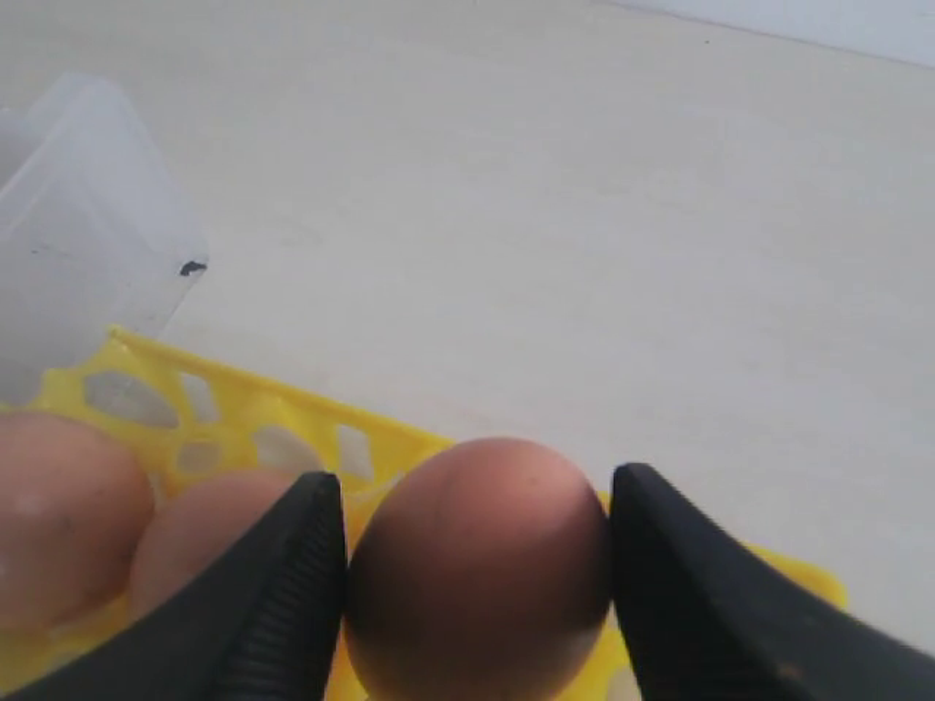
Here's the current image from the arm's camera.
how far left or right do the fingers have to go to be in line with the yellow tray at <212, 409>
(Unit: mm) Roughly 68 mm left.
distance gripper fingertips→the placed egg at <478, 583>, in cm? 2.4 cm from the fingertips.
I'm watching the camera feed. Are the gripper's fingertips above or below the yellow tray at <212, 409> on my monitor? The gripper's fingertips appear below the yellow tray at <212, 409> in the picture.
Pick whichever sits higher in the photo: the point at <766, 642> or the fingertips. The fingertips are higher in the photo.
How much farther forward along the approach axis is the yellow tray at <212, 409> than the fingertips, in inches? 2.9 in or so.
